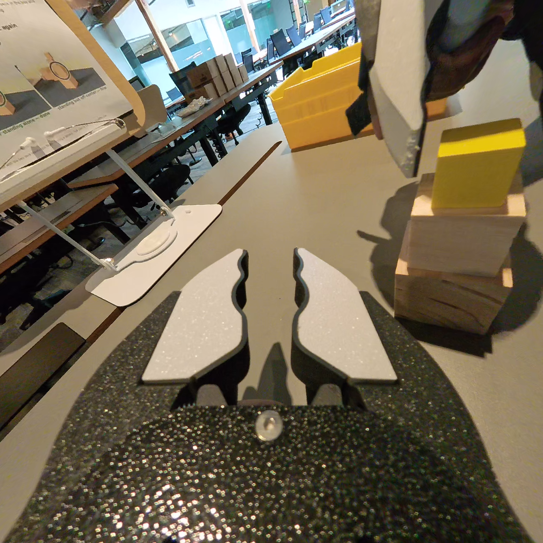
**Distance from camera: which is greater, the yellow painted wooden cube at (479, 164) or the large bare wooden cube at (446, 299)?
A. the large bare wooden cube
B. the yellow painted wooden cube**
A

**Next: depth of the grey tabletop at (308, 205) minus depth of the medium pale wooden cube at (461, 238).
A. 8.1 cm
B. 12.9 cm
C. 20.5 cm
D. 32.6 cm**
C

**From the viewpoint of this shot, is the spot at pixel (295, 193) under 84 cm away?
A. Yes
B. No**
A

